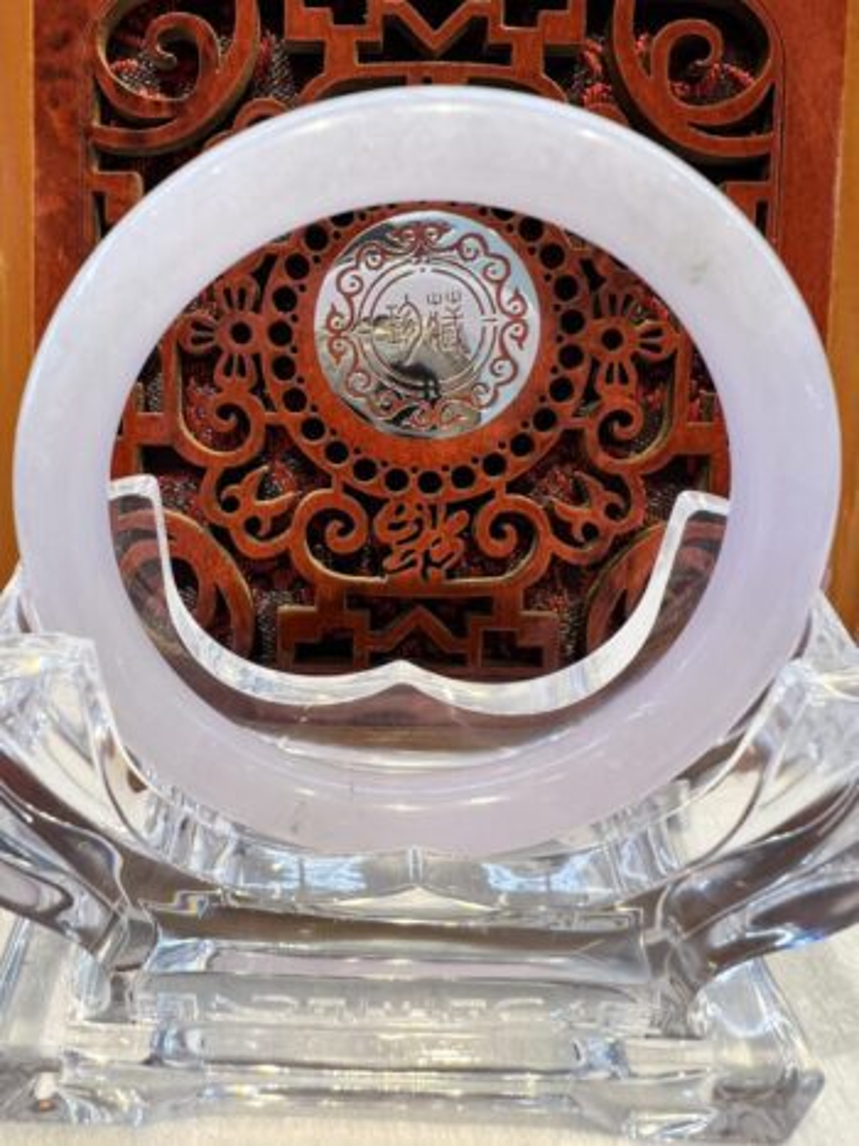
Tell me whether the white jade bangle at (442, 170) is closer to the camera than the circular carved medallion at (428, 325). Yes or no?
Yes
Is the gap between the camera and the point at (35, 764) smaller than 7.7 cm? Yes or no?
No
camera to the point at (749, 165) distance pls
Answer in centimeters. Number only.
24.0
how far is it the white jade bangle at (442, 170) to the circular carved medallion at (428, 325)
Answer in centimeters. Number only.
8.1
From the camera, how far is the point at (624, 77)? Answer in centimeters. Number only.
23.5
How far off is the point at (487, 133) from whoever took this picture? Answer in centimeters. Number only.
15.9
